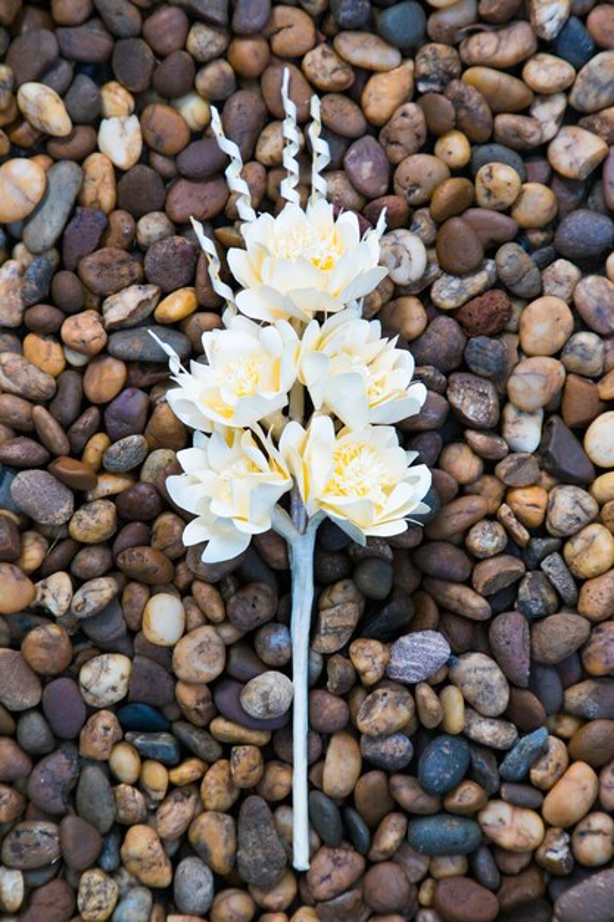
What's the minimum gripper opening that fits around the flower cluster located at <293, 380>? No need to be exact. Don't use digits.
Eight centimetres

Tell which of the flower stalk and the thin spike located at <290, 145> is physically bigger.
The flower stalk

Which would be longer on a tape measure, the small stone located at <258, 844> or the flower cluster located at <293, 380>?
The flower cluster

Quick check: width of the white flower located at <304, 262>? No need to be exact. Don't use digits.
Five centimetres

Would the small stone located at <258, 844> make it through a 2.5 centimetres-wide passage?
Yes

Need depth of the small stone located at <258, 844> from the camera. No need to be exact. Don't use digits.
Fifty-six centimetres

